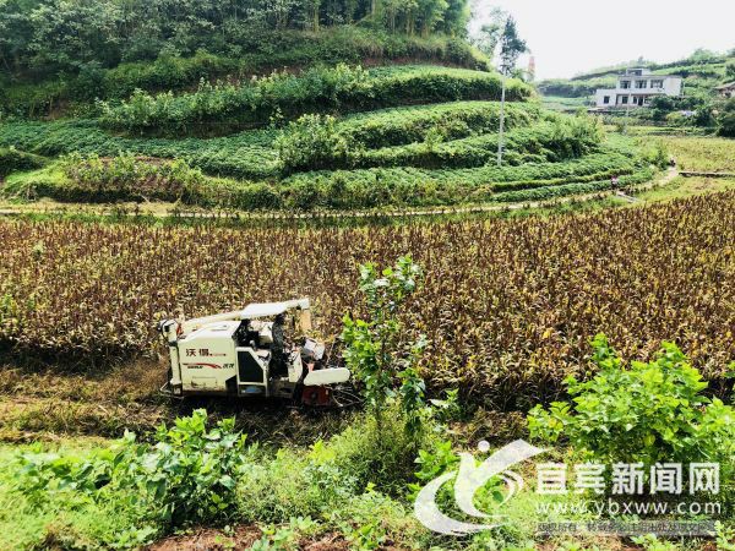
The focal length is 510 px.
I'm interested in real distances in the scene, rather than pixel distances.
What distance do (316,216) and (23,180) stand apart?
14.5 metres

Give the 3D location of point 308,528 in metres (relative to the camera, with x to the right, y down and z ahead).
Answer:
(-0.61, 2.59, 5.25)

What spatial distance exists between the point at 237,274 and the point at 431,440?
7.42m

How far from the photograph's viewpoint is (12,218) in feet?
65.3

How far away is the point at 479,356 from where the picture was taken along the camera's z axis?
29.8ft

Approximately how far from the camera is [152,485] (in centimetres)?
505

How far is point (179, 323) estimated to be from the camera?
8.69 meters

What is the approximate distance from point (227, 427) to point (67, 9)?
39912 millimetres

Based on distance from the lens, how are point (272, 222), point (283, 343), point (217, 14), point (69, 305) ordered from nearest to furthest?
1. point (283, 343)
2. point (69, 305)
3. point (272, 222)
4. point (217, 14)

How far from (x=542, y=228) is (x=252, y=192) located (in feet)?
39.5

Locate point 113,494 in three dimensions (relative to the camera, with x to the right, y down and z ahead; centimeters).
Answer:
(-278, 239, 561)

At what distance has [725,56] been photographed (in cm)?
7856

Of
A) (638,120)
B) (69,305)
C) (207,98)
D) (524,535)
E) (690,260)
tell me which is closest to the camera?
(524,535)

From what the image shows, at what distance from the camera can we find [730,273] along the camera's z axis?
12.3 meters

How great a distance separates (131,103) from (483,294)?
85.5ft

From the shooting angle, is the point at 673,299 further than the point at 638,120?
No

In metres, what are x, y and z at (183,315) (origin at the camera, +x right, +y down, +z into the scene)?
(-3.88, 0.84, 10.80)

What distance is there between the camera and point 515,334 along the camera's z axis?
9.63 meters

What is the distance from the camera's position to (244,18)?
3916 cm

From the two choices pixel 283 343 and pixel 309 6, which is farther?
pixel 309 6

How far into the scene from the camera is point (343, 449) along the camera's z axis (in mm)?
7270

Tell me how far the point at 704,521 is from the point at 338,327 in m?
6.89
